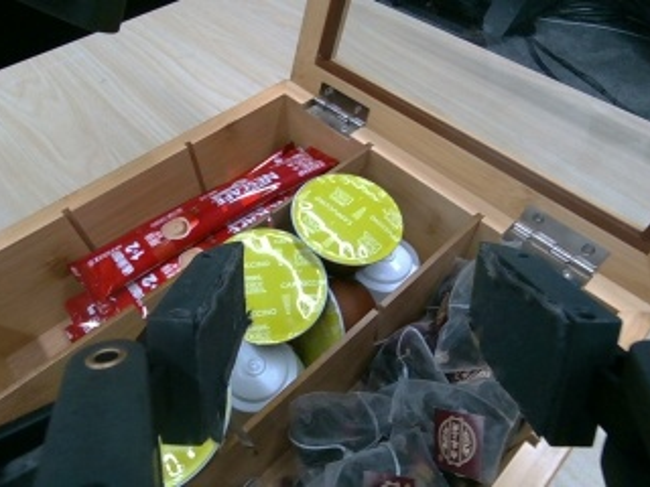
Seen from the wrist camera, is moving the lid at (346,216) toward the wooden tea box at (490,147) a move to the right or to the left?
Right
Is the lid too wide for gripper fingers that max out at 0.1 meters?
Nope
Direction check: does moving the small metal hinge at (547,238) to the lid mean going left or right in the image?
Left
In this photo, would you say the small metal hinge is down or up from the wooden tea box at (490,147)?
Down
